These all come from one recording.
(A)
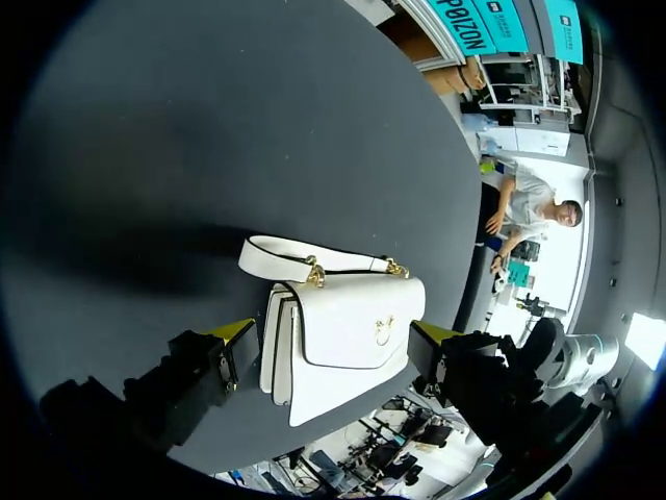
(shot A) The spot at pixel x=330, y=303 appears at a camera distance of 161 millimetres.
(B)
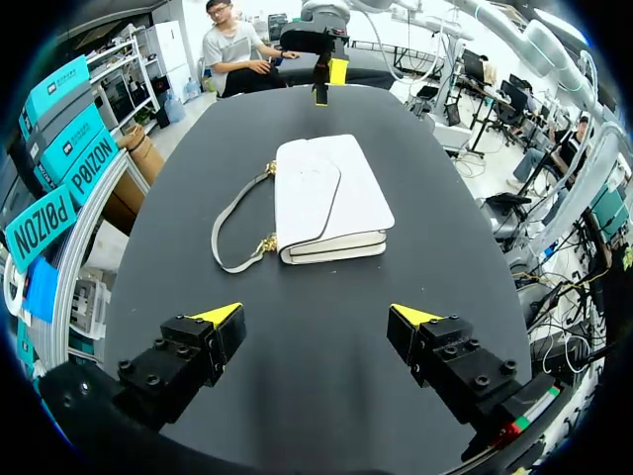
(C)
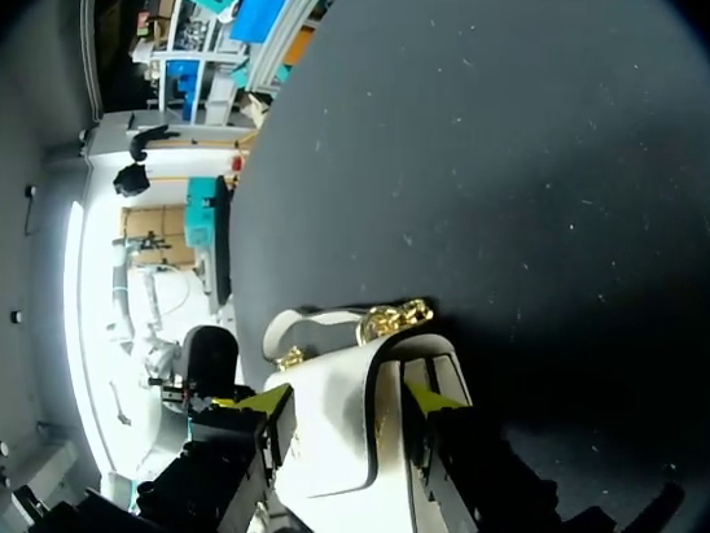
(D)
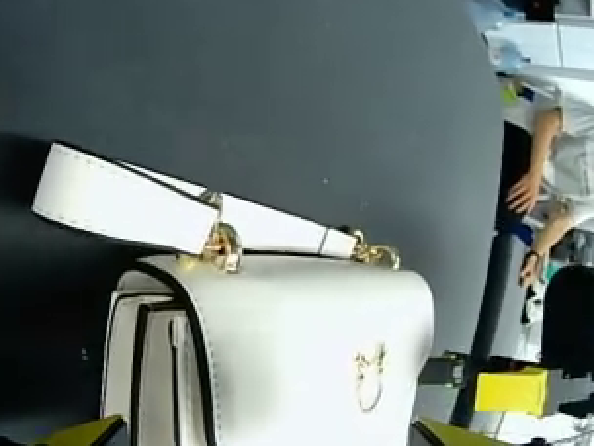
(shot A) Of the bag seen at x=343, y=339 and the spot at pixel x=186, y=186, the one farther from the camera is the bag seen at x=343, y=339.
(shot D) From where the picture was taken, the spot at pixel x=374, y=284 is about 199 millimetres away.
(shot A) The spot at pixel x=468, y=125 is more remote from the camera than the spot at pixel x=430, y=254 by 2062 millimetres.
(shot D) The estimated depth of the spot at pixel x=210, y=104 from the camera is 162 millimetres.
